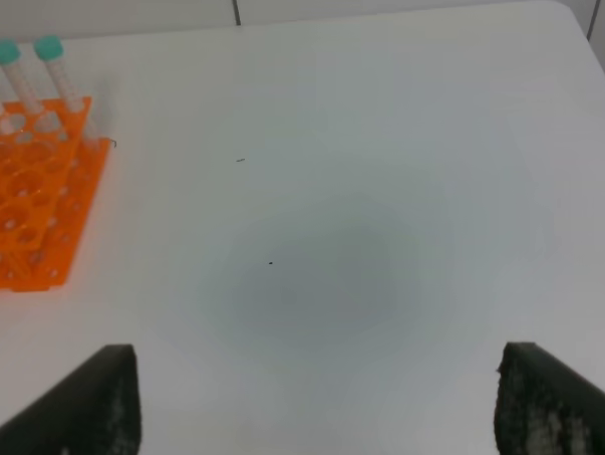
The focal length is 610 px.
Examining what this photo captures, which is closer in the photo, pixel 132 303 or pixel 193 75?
pixel 132 303

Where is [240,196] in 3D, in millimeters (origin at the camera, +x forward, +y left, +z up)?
(524, 53, 27)

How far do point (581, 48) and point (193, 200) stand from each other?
42.1 centimetres

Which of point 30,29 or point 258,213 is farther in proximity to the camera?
point 30,29

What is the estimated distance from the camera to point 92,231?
50.9 centimetres

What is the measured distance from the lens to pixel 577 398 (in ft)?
0.320

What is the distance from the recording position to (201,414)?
397mm

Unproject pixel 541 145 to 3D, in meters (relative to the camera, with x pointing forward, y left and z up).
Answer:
(0.539, -0.208, 0.072)

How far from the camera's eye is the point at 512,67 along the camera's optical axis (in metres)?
0.614

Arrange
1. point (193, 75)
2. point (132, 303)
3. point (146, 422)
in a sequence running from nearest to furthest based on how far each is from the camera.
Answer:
point (146, 422)
point (132, 303)
point (193, 75)

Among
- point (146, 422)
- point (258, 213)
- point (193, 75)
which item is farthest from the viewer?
point (193, 75)

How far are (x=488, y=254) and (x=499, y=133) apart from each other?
0.467 ft

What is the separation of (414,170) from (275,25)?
27.7 centimetres

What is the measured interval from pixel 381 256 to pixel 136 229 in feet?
0.666

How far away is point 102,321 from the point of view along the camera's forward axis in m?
0.450

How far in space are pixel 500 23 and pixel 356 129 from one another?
0.750 ft

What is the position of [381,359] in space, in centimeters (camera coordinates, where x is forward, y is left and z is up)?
(41.3, -5.3, -8.9)

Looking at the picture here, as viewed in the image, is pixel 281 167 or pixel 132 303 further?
pixel 281 167

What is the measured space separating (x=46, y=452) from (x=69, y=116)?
18.68 inches

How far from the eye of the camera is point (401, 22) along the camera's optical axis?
683 mm

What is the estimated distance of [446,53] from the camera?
63.9 centimetres

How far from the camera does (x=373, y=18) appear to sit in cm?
69.3

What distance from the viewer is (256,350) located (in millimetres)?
425
